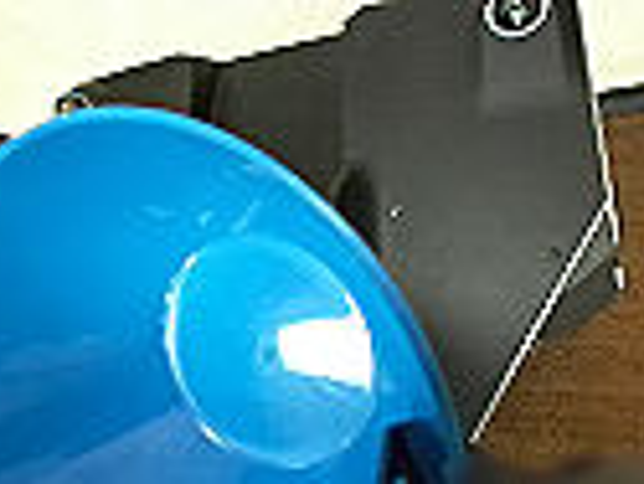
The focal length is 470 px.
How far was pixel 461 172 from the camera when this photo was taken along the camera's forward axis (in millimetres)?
412

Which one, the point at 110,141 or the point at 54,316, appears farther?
the point at 54,316

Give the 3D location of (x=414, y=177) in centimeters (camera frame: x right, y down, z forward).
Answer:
(8.6, -6.0, 42.5)

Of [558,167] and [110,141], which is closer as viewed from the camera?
[110,141]

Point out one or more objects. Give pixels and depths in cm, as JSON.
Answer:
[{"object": "blue bowl", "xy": [162, 311], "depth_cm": 19.7}]

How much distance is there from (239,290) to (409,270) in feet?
0.798

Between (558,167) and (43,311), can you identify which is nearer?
(43,311)

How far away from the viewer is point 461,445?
101mm

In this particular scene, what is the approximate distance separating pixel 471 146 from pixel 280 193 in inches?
12.33

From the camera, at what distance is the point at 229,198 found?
0.530 feet

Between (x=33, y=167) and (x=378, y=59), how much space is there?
38.7cm

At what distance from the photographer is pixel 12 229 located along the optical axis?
160 millimetres

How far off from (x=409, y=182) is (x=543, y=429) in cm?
41.9

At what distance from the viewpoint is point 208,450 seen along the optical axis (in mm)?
191

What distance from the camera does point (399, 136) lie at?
441 mm

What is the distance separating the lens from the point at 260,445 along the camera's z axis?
0.186m

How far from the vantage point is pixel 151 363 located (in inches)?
7.69

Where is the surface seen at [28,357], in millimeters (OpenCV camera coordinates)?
(-104, 41, 172)
